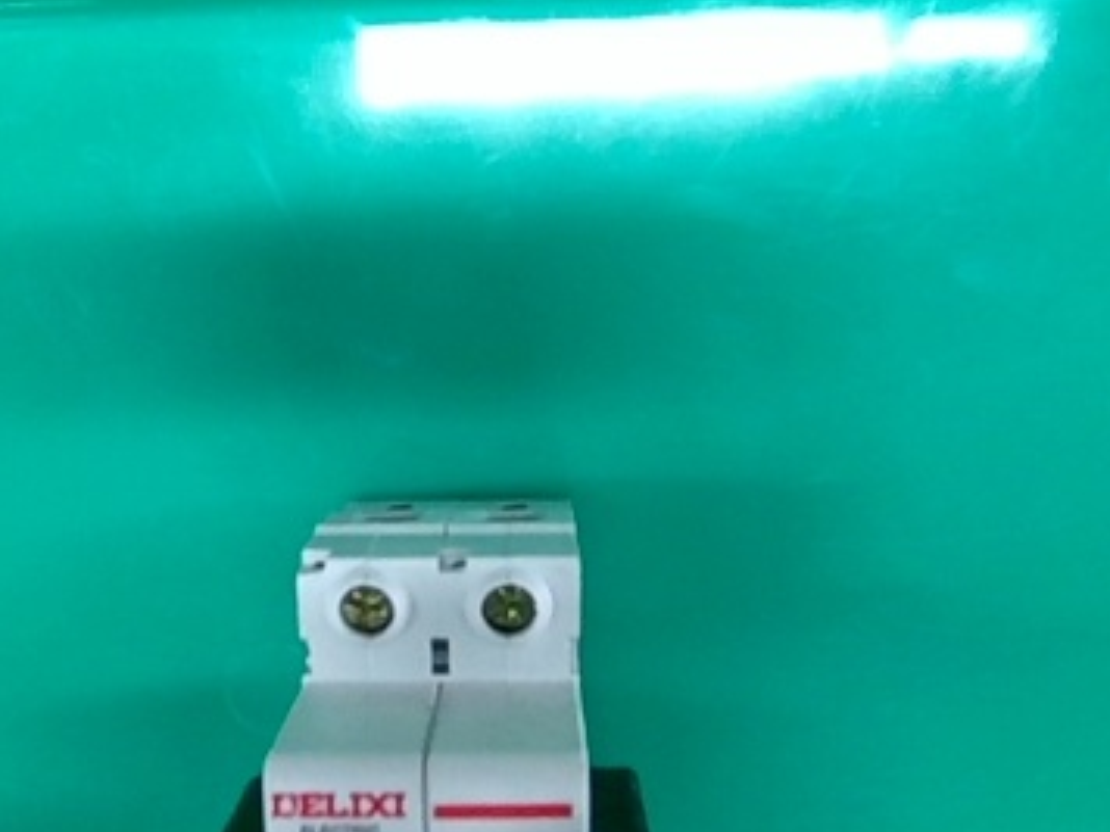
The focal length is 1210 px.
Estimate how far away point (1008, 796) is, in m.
0.196
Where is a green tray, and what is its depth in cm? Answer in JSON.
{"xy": [930, 176], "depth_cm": 18.0}
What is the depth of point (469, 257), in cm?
18.4
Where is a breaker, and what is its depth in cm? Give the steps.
Position in the image: (425, 780)
Edges: (266, 821), (587, 821)
Size in pixels = 587 - 266 = 321 px
True size ≈ 3.5 cm
Depth = focal length * true size / size in pixels = 1210 * 3.5 / 321 = 13.2 cm
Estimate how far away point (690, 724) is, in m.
0.196
